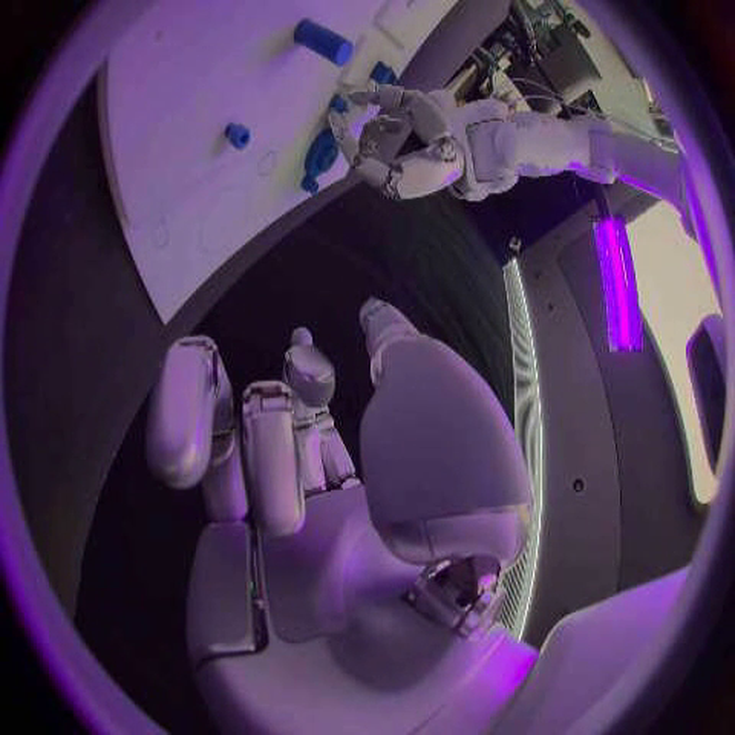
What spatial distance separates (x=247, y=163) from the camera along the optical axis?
13.2 cm

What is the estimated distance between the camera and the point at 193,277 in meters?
0.17

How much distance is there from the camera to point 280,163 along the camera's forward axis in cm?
17.3

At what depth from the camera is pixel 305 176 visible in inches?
9.30

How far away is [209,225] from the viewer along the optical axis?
5.59 inches

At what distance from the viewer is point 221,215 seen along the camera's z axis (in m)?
0.15

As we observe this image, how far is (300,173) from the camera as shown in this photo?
0.733ft

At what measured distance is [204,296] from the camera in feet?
0.75
